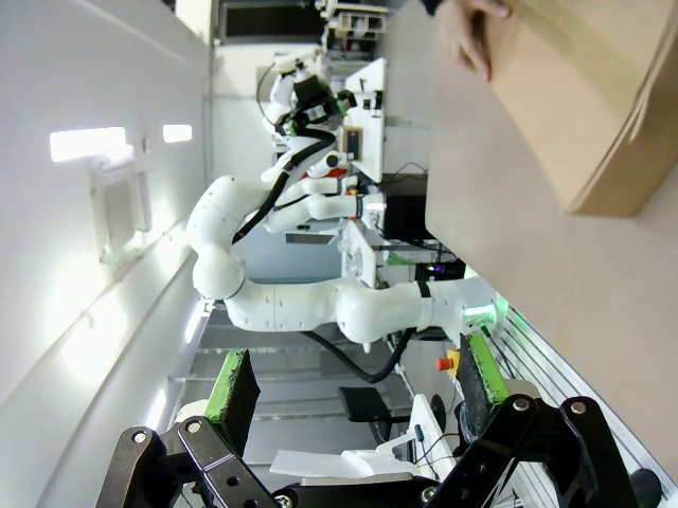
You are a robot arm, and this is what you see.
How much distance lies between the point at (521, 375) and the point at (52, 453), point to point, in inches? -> 106.8 inches
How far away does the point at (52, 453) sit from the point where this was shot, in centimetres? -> 180.2 centimetres
